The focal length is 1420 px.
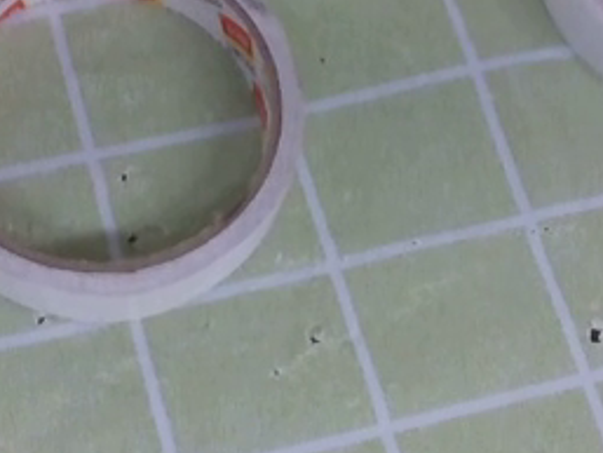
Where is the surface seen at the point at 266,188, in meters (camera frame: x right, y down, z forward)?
(-0.009, -0.009, 0.350)

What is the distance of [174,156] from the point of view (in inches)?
14.67

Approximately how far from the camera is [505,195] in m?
0.383

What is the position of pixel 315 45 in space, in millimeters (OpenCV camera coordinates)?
(4, -50, 394)

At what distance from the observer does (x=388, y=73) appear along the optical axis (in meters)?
0.394

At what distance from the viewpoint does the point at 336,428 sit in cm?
34.8

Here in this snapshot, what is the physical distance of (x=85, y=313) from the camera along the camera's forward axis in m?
0.346

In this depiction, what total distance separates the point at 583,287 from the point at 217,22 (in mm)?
119

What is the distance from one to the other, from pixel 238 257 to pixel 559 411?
0.291 feet

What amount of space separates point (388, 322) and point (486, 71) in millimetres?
82

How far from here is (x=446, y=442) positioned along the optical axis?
35.1 cm

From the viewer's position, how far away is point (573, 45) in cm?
40.4

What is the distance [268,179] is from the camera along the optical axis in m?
0.351

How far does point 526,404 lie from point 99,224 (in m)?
0.117

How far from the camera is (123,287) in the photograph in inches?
13.27

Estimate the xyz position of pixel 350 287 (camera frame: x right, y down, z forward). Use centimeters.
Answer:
(1.3, 1.6, 36.5)

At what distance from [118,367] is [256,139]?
7.4 centimetres
